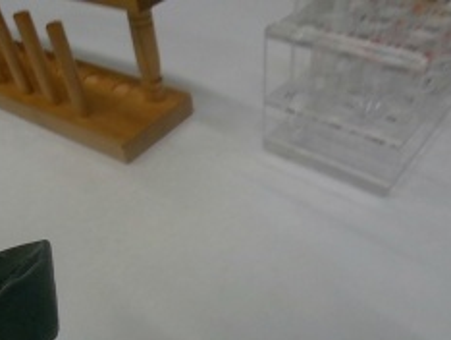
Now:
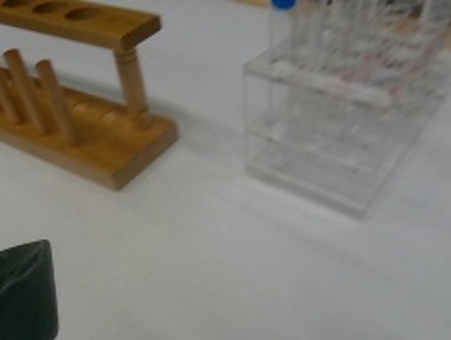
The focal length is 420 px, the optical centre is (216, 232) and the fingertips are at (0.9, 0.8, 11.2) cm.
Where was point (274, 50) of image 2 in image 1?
[298, 14]
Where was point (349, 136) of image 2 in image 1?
[375, 108]
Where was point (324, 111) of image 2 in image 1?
[349, 83]
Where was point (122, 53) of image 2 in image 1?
[136, 15]
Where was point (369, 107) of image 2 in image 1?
[400, 70]
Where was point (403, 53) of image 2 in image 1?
[437, 19]
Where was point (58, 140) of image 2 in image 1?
[68, 109]
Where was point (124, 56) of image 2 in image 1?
[138, 20]
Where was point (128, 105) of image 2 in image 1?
[141, 77]
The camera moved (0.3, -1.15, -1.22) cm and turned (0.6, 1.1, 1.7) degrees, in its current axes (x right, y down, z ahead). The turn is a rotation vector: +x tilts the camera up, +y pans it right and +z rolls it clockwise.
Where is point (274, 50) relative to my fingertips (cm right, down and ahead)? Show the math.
Match in image 1: (298, 14)
Lens distortion: small
Without the rotation = (298, 14) rotated by (-0.6, -1.1, -1.7) degrees = (283, 18)
Shift in y = 18 - 50 = -32 px
Pixels from centre = 18 - 232 = -214 px
Depth = (focal length · move down - pixels from centre · move ahead) / shift = (420 · (-1.15) - (-214) · (-1.22)) / (-32) = (-483 - 261.08) / (-32) = -744.08 / (-32) = 23.3 cm
Right of the camera = (x - centre x) · depth / focal length = (274 - 216) · 23.3 / 420 = 3.2 cm
Down from the camera = (y - centre y) · depth / focal length = (50 - 232) · 23.3 / 420 = -10.1 cm
Offset = (right, down, depth) - fingertips = (3.2, -10.1, 23.3) - (0.9, 0.8, 11.2) = (2.3, -10.9, 12.1) cm
Between the fingers? no
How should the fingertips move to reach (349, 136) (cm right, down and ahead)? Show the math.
Match in image 1: (375, 108)
Lens distortion: small
Without the rotation = (375, 108) rotated by (-0.6, -1.1, -1.7) degrees = (362, 109)
Shift in y = 109 - 136 = -27 px
Pixels from centre = 109 - 232 = -123 px
Depth = (focal length · move down - pixels from centre · move ahead) / shift = (420 · (-1.15) - (-123) · (-1.22)) / (-27) = (-483 - 150.06) / (-27) = -633.06 / (-27) = 23.4 cm
Right of the camera = (x - centre x) · depth / focal length = (349 - 216) · 23.4 / 420 = 7.4 cm
Down from the camera = (y - centre y) · depth / focal length = (136 - 232) · 23.4 / 420 = -5.3 cm
Offset = (right, down, depth) - fingertips = (7.4, -5.3, 23.4) - (0.9, 0.8, 11.2) = (6.5, -6.1, 12.2) cm
Between the fingers? no
